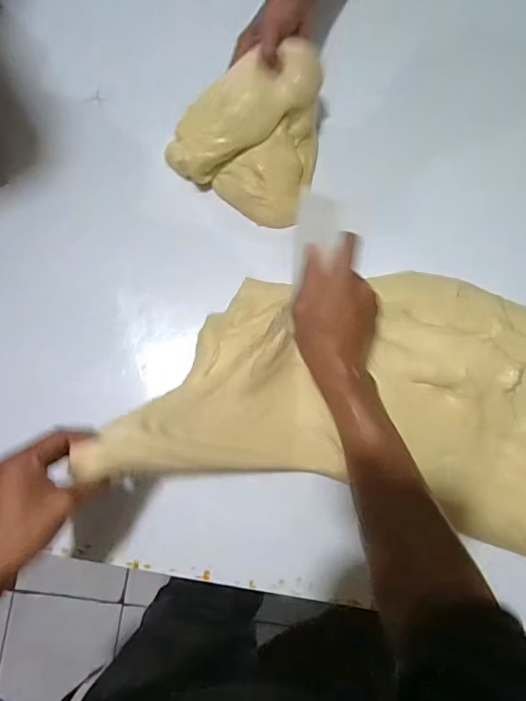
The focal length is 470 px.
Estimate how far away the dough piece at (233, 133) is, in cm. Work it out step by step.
Edge pixels: (287, 38), (287, 228)
Physical size ≈ 24.5 cm
Size in the image = 228 − 38 = 190 px
Depth = focal length × physical size ÷ size in the image = 470 × 24.5 ÷ 190 = 60.6 cm
